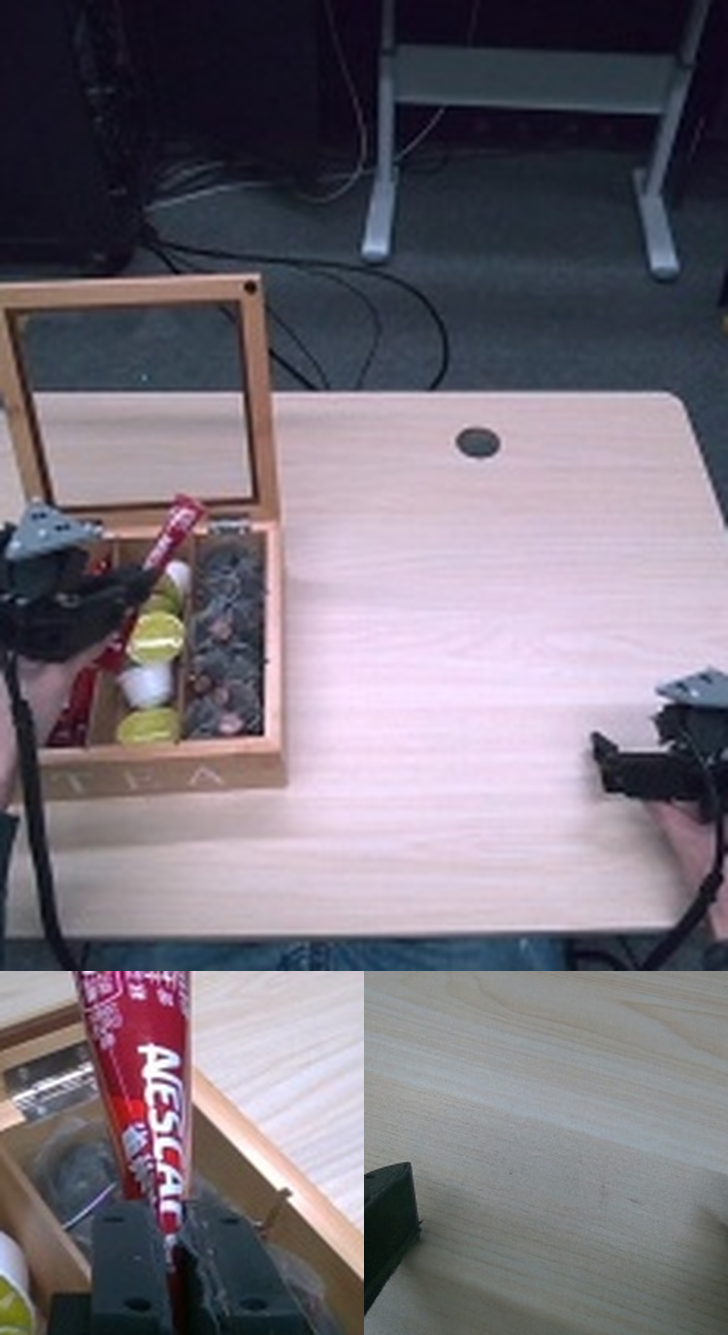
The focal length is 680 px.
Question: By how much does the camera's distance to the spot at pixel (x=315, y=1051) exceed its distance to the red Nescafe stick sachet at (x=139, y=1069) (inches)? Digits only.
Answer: 11.1

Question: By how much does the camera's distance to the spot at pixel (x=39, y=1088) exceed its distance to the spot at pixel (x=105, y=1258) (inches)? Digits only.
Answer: 6.0

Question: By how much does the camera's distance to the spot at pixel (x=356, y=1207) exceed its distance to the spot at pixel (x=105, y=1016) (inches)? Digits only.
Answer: 8.2

